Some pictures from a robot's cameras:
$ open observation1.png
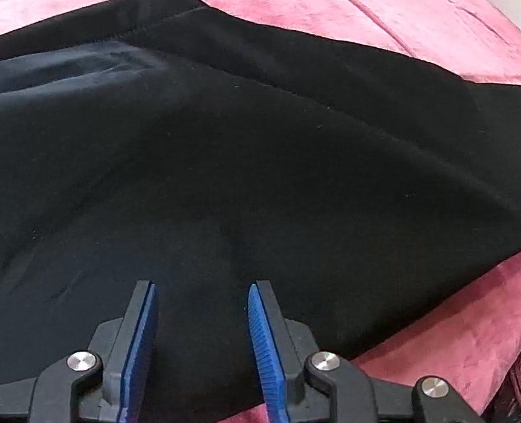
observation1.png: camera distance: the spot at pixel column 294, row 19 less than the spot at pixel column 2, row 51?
nope
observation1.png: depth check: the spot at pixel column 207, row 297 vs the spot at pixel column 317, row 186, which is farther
the spot at pixel column 317, row 186
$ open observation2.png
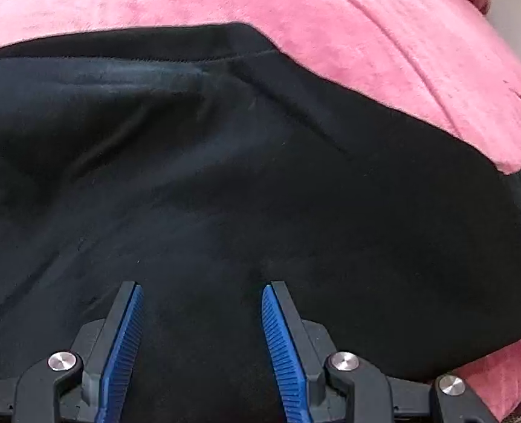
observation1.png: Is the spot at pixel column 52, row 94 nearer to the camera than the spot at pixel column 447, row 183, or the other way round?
the spot at pixel column 52, row 94
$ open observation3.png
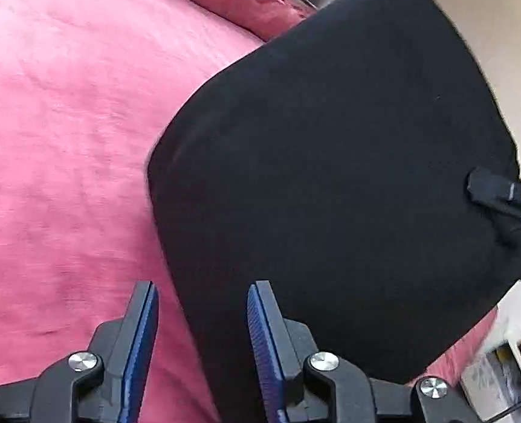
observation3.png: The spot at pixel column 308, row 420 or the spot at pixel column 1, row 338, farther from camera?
the spot at pixel column 1, row 338
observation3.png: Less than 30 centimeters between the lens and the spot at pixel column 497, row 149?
yep
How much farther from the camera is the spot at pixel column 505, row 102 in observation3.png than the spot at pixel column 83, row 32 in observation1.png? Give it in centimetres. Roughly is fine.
147 centimeters
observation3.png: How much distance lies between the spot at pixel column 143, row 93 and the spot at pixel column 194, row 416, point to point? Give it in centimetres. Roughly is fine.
approximately 39 centimeters
